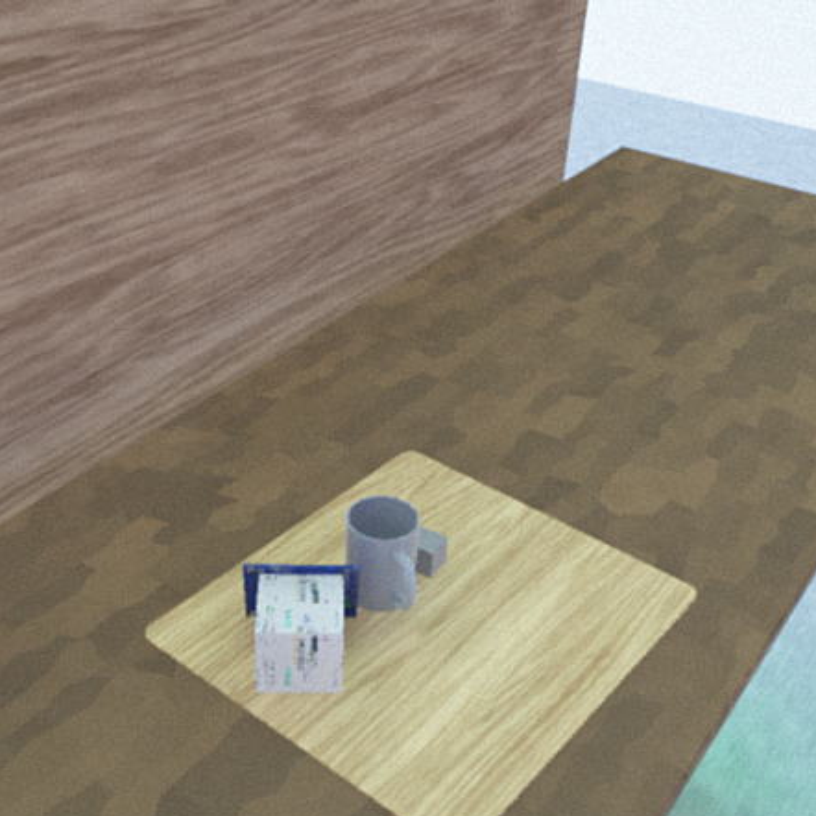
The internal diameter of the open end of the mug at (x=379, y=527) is 66 mm.
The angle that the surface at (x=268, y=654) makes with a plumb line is 0 deg.
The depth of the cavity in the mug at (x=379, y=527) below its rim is 89 mm.
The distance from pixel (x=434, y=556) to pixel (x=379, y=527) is 63 mm.
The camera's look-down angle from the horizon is 32 deg.
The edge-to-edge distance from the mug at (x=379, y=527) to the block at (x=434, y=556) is 9 mm.
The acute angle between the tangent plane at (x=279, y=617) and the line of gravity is 90 deg.
